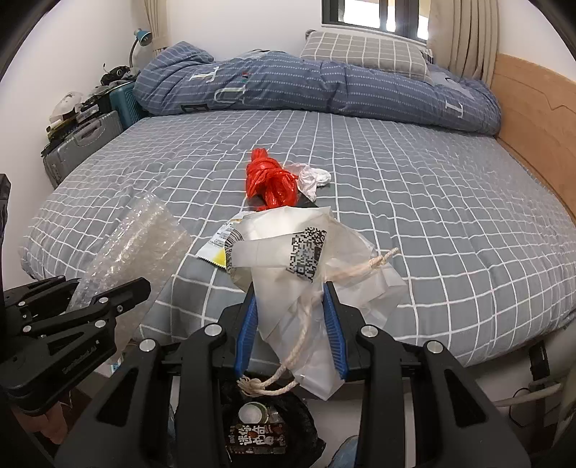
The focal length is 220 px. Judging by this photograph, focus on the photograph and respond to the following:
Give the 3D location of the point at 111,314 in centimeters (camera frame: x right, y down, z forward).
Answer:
(-11.0, 4.8, 9.4)

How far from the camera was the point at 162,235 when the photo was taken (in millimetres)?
153

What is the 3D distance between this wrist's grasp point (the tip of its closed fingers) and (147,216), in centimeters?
12.5

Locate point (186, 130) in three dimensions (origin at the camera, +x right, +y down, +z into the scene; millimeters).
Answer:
(-382, -373, 667)

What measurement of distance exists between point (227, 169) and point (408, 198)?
0.354 m

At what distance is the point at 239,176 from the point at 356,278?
13.42 inches

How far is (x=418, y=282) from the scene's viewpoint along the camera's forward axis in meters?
0.237

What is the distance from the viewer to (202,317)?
0.212 metres

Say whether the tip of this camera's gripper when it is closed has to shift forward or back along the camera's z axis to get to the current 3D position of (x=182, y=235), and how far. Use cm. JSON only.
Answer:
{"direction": "forward", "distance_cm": 3.8}

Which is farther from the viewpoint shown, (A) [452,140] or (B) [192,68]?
(B) [192,68]

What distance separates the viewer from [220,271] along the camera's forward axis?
0.794 ft

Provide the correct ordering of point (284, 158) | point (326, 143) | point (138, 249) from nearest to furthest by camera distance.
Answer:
point (138, 249), point (284, 158), point (326, 143)

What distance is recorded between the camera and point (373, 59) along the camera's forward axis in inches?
27.66

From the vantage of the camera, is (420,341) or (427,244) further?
(427,244)

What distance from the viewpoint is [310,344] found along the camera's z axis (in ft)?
0.319

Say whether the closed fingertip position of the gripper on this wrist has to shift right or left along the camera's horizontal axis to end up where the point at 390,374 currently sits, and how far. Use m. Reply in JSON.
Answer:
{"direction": "right", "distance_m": 0.028}

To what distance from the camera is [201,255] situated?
25.4 cm

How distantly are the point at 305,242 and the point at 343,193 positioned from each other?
0.274 m

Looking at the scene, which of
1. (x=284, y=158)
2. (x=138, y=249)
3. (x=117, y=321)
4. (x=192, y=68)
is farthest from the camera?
(x=192, y=68)

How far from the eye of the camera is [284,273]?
100mm

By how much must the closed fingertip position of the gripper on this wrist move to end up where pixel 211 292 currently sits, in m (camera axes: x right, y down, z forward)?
(-0.090, 0.026, 0.096)

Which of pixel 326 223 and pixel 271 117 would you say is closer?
pixel 326 223

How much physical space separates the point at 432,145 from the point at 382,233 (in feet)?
1.823

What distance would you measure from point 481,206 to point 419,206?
0.177 metres

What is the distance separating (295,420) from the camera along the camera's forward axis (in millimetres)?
329

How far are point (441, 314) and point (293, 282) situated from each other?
0.713 feet

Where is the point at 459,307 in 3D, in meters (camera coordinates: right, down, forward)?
(0.204, 0.090, 0.206)
